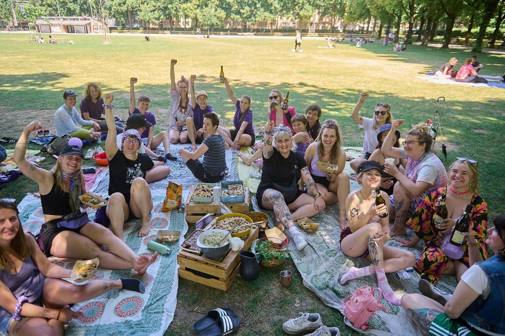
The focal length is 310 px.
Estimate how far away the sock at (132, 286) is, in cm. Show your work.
Edge pixels: (121, 282), (144, 287)
True size ≈ 28.7 cm
Size in the image = √((144 - 121)² + (287 - 282)²) = 24 px
Distance = focal length × true size / size in the image = 310 × 28.7 / 24 = 370.7 cm
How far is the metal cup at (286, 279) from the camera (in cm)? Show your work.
Edge pixels: (286, 269), (286, 287)
True size ≈ 22.1 cm
Size in the image = 287 - 269 = 18 px
Distance = focal length × true size / size in the image = 310 × 22.1 / 18 = 380.6 cm
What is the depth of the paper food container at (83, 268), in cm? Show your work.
Edge pixels: (71, 270), (96, 270)
True size ≈ 28.1 cm
Size in the image = 96 - 71 = 25 px
Distance = focal length × true size / size in the image = 310 × 28.1 / 25 = 348.4 cm
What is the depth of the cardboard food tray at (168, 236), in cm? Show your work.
Edge pixels: (156, 235), (180, 236)
True size ≈ 37.9 cm
Size in the image = √((180 - 156)² + (236 - 235)²) = 24 px
Distance = focal length × true size / size in the image = 310 × 37.9 / 24 = 489.5 cm
